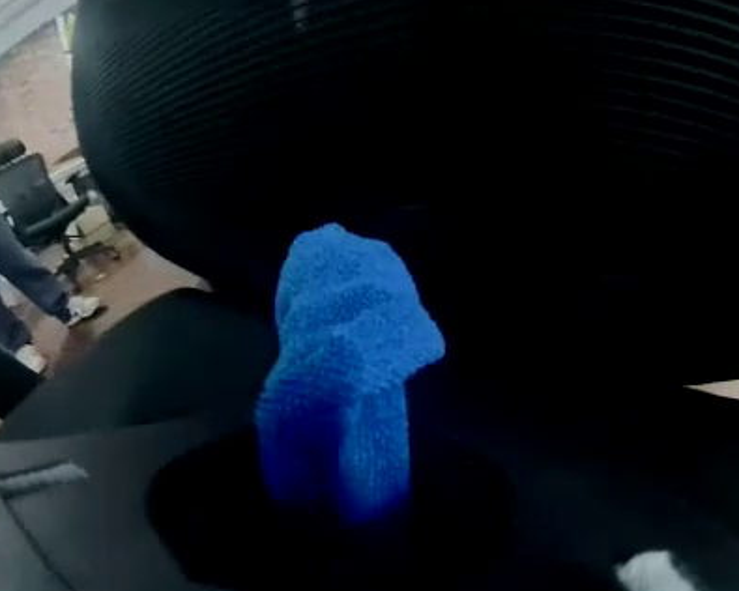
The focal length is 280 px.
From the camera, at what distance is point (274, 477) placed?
7.5 centimetres

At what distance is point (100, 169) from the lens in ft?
0.42

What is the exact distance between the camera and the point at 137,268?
1.42 meters

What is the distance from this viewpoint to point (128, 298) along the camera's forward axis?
120.5 centimetres

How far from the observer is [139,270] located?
140.5cm

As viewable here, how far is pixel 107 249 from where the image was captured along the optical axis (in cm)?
161.0
